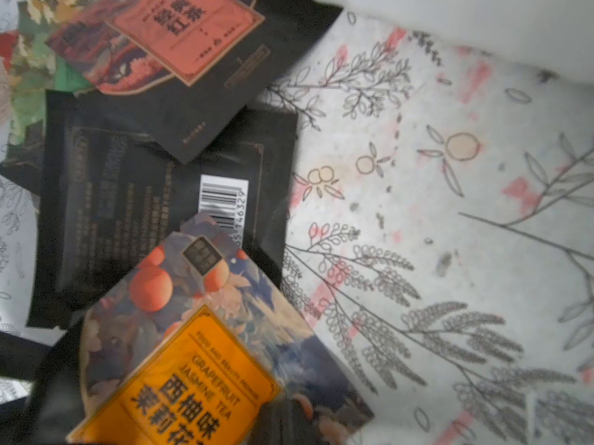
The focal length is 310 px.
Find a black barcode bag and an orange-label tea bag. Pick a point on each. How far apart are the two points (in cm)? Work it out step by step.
Black barcode bag: at (121, 194), depth ≈ 10.6 cm
Orange-label tea bag: at (176, 417), depth ≈ 9.1 cm
Gap across the image ≈ 6.7 cm
Depth gap = 10.6 - 9.1 = 1.5 cm
Distance = √(gap across the image² + depth gap²) = √(6.7² + 1.5²) = 6.9 cm
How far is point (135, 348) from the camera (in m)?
0.092
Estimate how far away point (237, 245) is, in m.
0.101
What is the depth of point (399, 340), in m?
0.091
